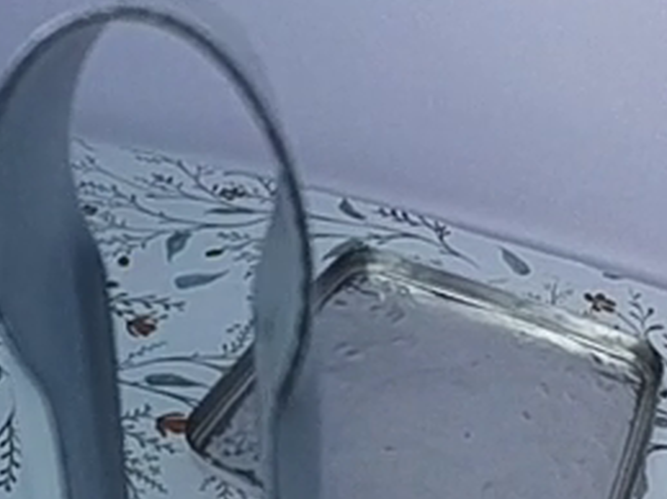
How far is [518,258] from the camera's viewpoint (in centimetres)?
52.1

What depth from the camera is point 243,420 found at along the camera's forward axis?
38.2cm

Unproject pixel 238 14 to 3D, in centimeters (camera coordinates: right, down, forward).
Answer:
(-5.9, -15.4, 55.6)

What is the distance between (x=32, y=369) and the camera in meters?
0.06

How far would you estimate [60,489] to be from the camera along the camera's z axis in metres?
0.06

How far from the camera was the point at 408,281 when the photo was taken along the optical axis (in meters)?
0.49

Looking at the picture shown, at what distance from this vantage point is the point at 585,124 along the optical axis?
0.51m

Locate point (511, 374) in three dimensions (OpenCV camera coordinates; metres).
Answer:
(0.088, 0.060, 0.423)

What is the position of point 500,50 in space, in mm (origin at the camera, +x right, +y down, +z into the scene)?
(100, -119, 509)

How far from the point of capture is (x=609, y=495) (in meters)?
0.36

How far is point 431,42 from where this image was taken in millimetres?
524

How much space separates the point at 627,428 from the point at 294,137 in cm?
29.8

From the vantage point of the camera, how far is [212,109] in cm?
59.6

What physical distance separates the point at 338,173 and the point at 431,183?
2.49 inches

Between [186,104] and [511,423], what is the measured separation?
0.33 metres

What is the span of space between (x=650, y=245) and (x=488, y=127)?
0.12 meters
